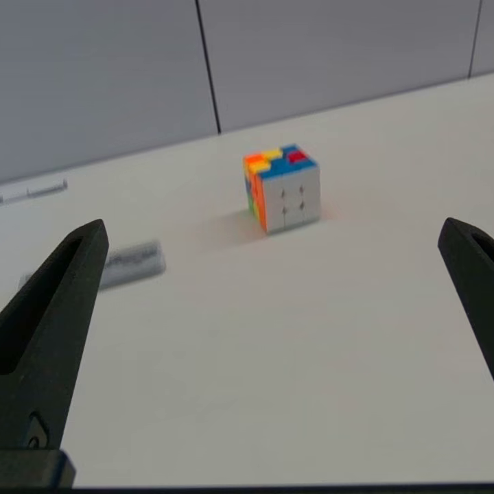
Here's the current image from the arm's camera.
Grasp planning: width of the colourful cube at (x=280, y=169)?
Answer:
I'd say 2.8 in.
